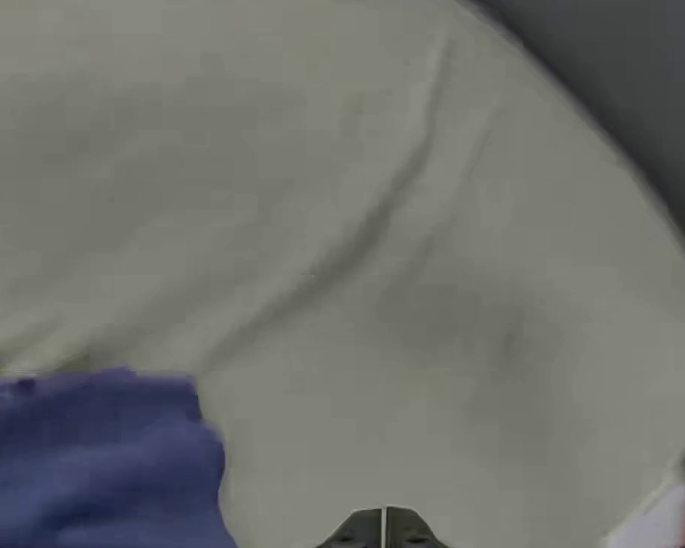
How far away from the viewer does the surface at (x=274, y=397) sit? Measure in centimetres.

24.1 centimetres.

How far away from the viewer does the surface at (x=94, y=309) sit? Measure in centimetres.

22.3 centimetres.

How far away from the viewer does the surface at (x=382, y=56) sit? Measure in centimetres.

57.1 centimetres.

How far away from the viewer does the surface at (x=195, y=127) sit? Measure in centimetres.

33.6 centimetres.

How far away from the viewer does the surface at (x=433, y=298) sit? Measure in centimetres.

33.8 centimetres.

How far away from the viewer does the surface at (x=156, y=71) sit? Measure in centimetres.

36.2 centimetres.

